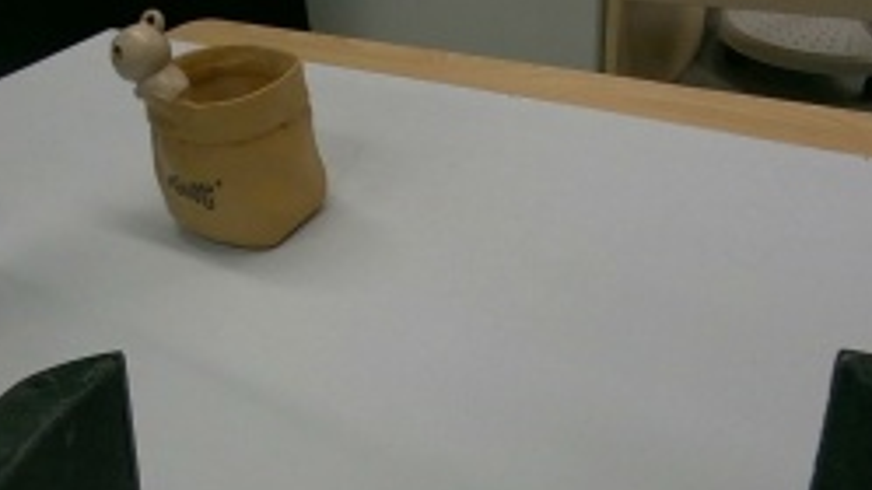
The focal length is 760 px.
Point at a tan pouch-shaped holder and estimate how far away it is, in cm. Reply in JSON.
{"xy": [232, 152], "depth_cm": 34.0}
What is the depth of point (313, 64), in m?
0.559
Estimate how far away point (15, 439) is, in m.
0.071
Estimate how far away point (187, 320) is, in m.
0.337
